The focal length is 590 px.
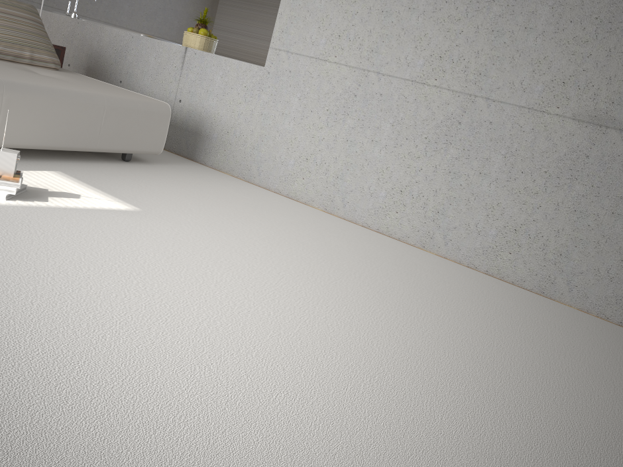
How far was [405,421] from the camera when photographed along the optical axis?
195 centimetres

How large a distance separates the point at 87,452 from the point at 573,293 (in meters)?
3.36

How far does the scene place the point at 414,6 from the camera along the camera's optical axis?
14.0ft

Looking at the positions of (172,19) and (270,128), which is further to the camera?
(172,19)

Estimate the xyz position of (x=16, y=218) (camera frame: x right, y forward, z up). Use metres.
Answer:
(-1.40, 2.78, 0.07)

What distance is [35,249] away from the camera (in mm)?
2486

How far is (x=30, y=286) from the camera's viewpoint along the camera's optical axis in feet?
7.05

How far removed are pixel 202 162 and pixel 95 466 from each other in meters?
4.25

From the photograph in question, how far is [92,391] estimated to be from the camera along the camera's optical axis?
1.65m

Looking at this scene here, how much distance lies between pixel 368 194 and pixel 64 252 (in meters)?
2.59

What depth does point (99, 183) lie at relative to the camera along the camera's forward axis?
3.78m

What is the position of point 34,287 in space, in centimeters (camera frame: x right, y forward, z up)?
(-101, 216, -19)

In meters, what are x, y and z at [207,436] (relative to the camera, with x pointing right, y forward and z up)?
(-0.28, 1.60, -0.53)

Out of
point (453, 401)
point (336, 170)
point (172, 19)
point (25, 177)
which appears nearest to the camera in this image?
point (453, 401)

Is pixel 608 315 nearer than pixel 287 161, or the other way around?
pixel 608 315

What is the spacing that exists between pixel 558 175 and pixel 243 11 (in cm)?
758

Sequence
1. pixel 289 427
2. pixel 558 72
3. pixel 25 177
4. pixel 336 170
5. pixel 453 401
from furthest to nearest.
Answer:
1. pixel 336 170
2. pixel 558 72
3. pixel 25 177
4. pixel 453 401
5. pixel 289 427

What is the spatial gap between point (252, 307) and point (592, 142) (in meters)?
2.58

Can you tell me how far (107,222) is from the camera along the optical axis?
3070 mm

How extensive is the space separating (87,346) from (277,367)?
2.05 feet

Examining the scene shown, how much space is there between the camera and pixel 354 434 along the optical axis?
180 cm

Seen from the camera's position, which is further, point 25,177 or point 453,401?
point 25,177

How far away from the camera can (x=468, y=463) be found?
182cm
